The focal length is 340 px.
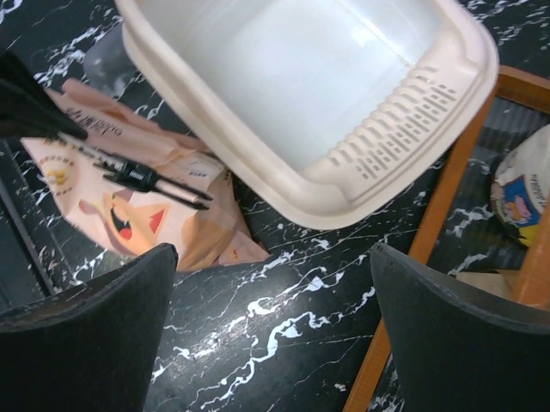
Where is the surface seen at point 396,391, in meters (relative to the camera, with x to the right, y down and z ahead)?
(0.132, 0.203, 0.371)

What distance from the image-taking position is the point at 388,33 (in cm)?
42.8

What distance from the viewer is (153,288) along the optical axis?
12.2cm

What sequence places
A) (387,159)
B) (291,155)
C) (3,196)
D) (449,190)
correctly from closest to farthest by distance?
1. (387,159)
2. (449,190)
3. (291,155)
4. (3,196)

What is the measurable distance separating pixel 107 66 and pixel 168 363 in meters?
0.383

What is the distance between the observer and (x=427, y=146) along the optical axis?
0.315 meters

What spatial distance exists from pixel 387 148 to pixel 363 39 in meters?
0.200

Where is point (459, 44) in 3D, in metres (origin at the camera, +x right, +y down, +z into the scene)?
(0.178, -0.163, 0.327)

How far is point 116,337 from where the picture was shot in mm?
93

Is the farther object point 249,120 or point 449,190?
point 249,120

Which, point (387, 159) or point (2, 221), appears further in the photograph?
point (2, 221)

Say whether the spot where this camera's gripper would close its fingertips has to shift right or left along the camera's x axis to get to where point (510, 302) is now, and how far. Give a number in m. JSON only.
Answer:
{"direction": "right", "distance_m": 0.060}

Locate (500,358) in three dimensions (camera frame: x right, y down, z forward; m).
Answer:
(0.043, 0.029, 0.065)

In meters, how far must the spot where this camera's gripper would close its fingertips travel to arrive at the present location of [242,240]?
0.227

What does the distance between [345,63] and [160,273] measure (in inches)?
15.31

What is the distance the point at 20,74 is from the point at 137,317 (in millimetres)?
243

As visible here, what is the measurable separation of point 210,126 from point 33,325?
28.2 centimetres

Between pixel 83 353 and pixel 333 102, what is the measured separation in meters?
0.400

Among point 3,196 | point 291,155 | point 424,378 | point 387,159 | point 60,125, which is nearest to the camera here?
point 424,378

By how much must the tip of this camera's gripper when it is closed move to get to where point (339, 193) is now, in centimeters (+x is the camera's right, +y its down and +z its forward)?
(5.7, -3.4, 15.5)

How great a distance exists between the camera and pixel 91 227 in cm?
33.7

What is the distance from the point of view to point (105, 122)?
0.304 metres

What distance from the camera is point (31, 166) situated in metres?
0.452

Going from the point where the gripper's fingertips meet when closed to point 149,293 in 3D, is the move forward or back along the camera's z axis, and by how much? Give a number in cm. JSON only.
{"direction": "back", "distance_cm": 3.1}

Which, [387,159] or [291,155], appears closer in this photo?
[387,159]

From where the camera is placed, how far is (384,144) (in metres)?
0.315

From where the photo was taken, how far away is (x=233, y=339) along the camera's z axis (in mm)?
397
